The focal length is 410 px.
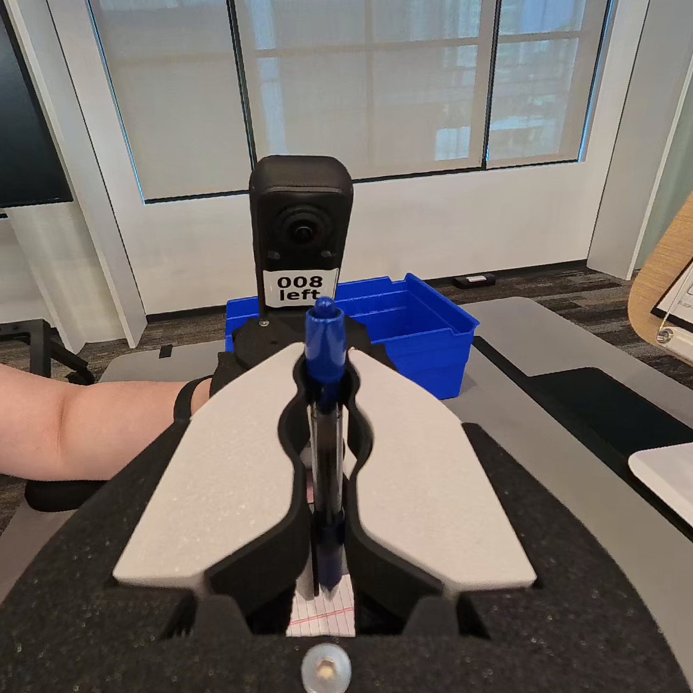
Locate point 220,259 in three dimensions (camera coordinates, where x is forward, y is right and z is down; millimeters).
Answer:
(2799, -856, -559)

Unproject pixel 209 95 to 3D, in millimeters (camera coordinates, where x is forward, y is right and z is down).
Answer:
(2495, -805, -1417)

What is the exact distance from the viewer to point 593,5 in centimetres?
279.0

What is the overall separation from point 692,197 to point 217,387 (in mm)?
405

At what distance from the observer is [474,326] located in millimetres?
468

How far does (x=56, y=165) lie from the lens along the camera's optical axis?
1316 millimetres

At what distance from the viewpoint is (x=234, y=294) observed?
290.6 centimetres

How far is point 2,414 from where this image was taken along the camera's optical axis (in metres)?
0.348

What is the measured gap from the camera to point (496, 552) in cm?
6.5

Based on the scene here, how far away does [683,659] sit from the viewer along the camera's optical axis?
24.4 centimetres

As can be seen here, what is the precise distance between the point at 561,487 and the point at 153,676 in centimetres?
40.8

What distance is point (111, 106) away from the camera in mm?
2349

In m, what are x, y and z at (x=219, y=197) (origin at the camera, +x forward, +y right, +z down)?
(2.659, -0.809, -0.906)

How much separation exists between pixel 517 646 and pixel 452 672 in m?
0.012

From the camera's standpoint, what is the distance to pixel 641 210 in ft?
9.639

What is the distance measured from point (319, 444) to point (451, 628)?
7.3 cm
